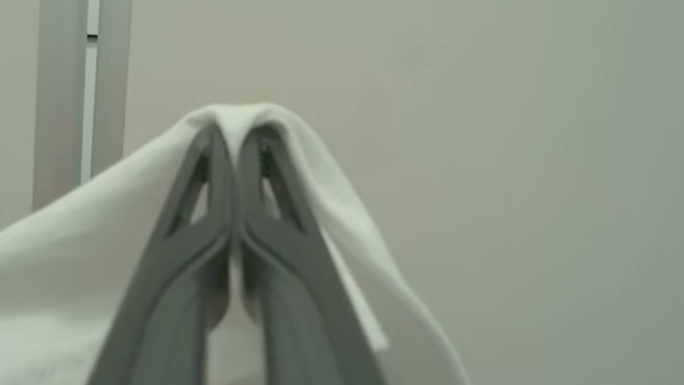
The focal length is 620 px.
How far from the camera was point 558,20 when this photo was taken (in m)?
0.46

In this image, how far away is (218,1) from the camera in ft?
1.54

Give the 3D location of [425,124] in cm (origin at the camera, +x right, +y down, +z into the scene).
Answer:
(6.0, -5.1, 47.8)

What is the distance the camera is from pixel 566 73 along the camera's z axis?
0.47m

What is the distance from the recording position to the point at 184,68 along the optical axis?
48.0 cm

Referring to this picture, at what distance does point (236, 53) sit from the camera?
1.563 feet

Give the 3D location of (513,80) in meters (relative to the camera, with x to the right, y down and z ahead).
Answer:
(0.120, -0.081, 0.469)

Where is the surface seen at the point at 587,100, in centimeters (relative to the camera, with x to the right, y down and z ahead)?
(16.8, -6.6, 46.9)

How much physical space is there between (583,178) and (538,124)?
0.05 m

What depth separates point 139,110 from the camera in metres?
0.49

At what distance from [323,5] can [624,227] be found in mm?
261

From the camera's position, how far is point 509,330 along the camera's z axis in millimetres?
501

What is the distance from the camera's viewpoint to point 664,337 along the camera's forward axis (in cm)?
49.5

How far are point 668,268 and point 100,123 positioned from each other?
1.414 feet

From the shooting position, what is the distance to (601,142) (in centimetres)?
47.4
